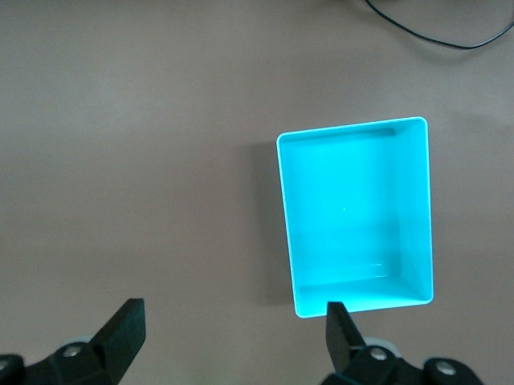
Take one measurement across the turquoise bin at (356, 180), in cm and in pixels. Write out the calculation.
Physical size ≈ 25.6 cm
Edges: (286, 225), (430, 209)
Size in the image = √((430 - 286)² + (225 - 209)²) = 145 px
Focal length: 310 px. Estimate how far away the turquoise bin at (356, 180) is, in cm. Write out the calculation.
Depth = focal length · physical size / size in the image = 310 · 25.6 / 145 = 54.7 cm
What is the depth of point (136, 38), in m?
0.566
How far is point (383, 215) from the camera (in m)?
0.615
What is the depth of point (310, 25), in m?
0.562
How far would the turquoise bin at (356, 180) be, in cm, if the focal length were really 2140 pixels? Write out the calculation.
Depth = focal length · physical size / size in the image = 2140 · 25.6 / 145 = 377.8 cm
